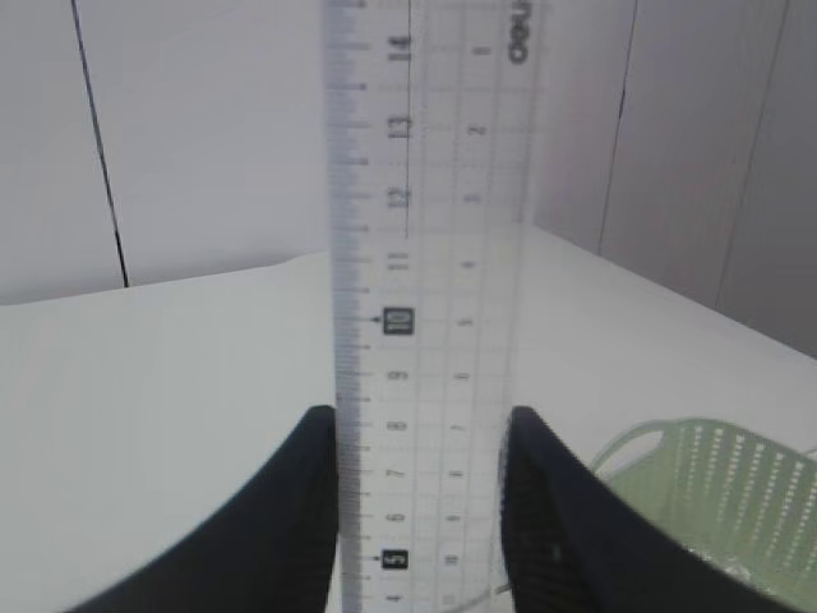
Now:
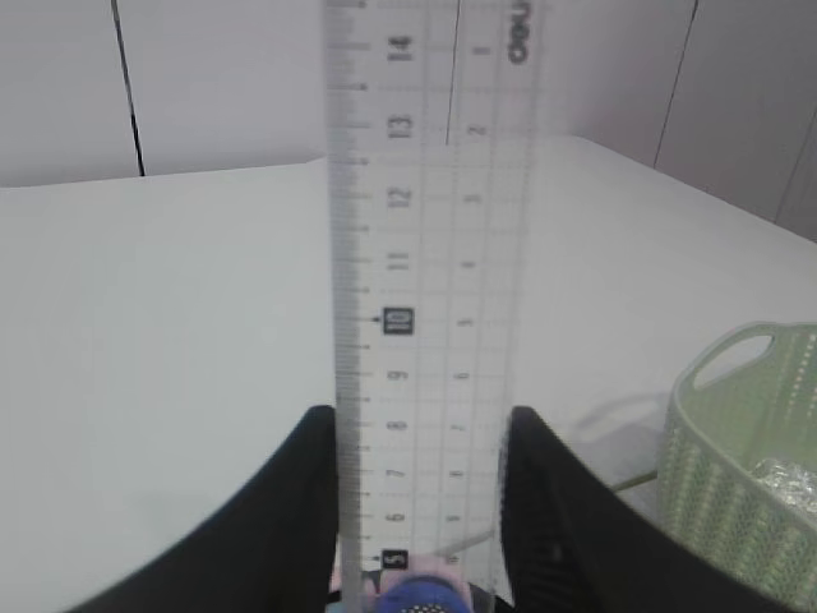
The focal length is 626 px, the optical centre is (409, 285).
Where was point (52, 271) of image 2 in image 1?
[46, 389]
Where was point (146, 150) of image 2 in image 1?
[128, 261]
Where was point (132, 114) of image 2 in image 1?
[115, 231]
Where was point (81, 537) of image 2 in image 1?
out of view
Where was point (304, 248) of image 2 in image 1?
[276, 352]
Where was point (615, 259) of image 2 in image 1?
[556, 348]
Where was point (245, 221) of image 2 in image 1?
[222, 328]
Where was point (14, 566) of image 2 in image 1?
out of view
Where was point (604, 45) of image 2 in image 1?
[543, 145]
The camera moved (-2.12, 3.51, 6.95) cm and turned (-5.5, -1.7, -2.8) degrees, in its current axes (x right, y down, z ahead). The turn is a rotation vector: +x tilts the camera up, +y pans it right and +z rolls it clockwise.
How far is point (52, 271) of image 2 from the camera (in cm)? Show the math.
In image 1: (46, 389)
Lens distortion: small
Without the rotation = (46, 389) rotated by (5.5, 1.7, 2.8) degrees = (71, 310)
Shift in y = 310 − 271 = 39 px
Pixels from centre = 310 − 285 = 25 px
Depth = (focal length × move down − pixels from centre × move ahead) ÷ shift = (626 × 3.51 − 25 × 6.95) ÷ 39 = (2197.26 − 173.75) ÷ 39 = 2023.51 ÷ 39 = 51.9 cm
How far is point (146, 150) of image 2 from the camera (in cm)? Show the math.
In image 1: (128, 261)
Lens distortion: small
Without the rotation = (128, 261) rotated by (5.5, 1.7, 2.8) degrees = (151, 188)
Shift in y = 188 − 150 = 38 px
Pixels from centre = 188 − 285 = -97 px
Depth = (focal length × move down − pixels from centre × move ahead) ÷ shift = (626 × 3.51 − (-97) × 6.95) ÷ 38 = (2197.26 − (-674.15)) ÷ 38 = 2871.41 ÷ 38 = 75.6 cm
